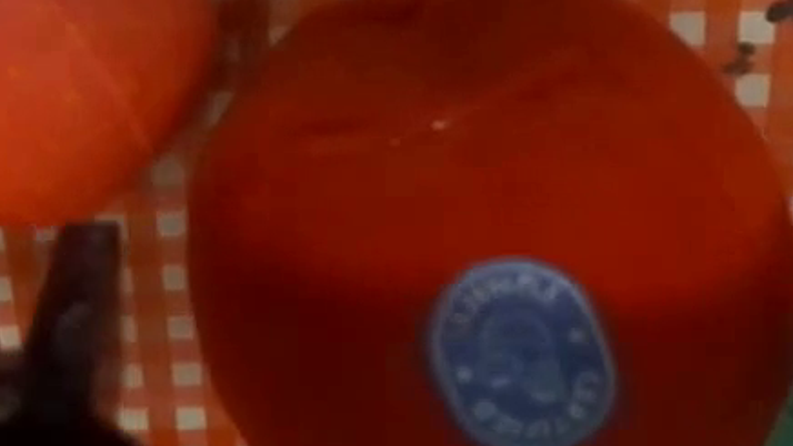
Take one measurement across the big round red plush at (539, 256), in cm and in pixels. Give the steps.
True span ≈ 7.7 cm
Edge pixels: (196, 326), (788, 207)
Apparent span = sqrt((788 - 196)^2 + (326 - 207)^2) = 604 px
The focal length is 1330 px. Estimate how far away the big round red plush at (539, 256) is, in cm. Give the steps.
Depth = focal length * true span / apparent span = 1330 * 7.7 / 604 = 17.0 cm
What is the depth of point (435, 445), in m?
0.157
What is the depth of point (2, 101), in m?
0.175
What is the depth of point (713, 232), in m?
0.161
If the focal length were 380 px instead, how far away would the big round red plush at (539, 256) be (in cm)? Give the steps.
Depth = focal length * true span / apparent span = 380 * 7.7 / 604 = 4.8 cm
